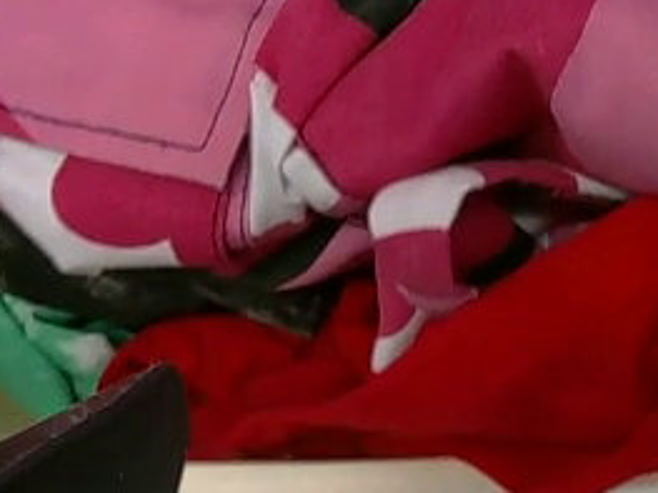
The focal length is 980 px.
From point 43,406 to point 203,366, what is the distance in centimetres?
6.7

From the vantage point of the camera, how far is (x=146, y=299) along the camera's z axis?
0.998ft

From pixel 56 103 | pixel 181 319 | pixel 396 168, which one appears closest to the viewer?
pixel 396 168

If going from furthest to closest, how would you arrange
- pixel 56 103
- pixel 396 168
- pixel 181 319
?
pixel 181 319 → pixel 56 103 → pixel 396 168

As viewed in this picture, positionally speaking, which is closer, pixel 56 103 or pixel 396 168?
pixel 396 168

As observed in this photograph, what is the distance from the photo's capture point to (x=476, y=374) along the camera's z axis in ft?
0.656

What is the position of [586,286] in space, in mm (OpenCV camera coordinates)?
(50, 8, 186)

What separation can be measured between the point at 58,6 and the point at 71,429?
0.526ft

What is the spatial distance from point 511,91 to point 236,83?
7.8cm

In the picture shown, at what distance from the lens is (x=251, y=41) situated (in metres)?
0.235

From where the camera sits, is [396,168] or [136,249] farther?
[136,249]

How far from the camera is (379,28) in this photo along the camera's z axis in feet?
0.707

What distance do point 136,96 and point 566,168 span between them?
10.9 cm

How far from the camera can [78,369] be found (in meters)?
0.339

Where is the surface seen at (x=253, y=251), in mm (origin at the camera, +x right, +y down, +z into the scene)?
(-18, 1, 253)

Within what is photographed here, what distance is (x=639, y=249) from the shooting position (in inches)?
7.20

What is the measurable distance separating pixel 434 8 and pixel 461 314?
64 mm

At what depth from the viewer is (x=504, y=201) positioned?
0.204 m

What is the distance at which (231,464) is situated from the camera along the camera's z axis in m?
0.252

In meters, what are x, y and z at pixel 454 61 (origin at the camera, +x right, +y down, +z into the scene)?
(0.024, -0.035, 0.188)

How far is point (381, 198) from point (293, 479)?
3.21 inches

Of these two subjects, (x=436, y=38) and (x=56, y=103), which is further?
(x=56, y=103)

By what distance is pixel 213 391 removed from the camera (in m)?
0.309
